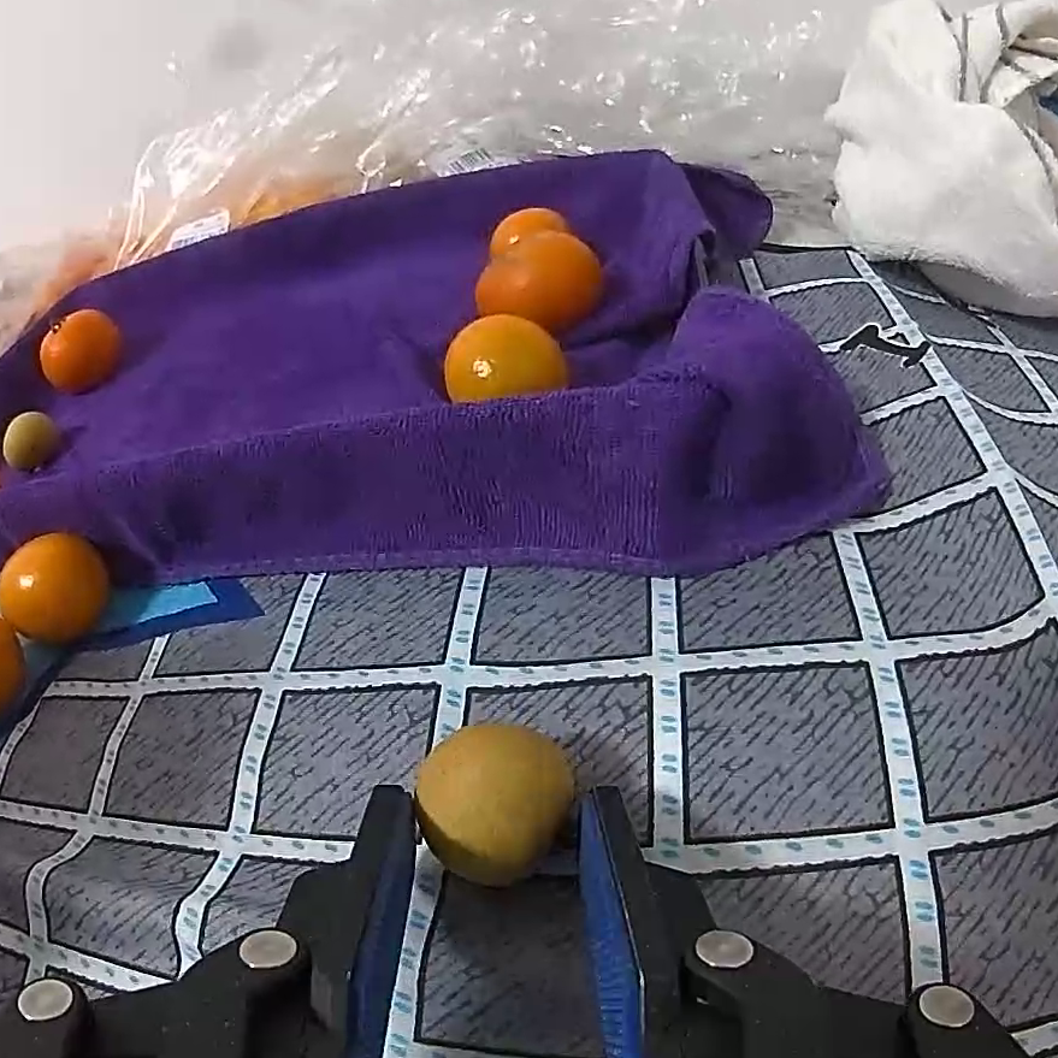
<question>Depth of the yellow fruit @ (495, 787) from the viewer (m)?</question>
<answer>Looks like 0.115 meters.</answer>
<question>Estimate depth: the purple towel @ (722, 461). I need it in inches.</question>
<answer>Maybe 5.8 inches.</answer>
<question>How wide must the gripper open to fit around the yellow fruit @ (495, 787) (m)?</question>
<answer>My estimate is 0.025 meters.</answer>
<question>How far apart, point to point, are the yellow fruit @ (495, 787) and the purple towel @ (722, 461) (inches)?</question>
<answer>~3.2 inches</answer>
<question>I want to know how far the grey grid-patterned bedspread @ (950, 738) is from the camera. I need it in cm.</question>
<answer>It's about 11.5 centimeters away.</answer>
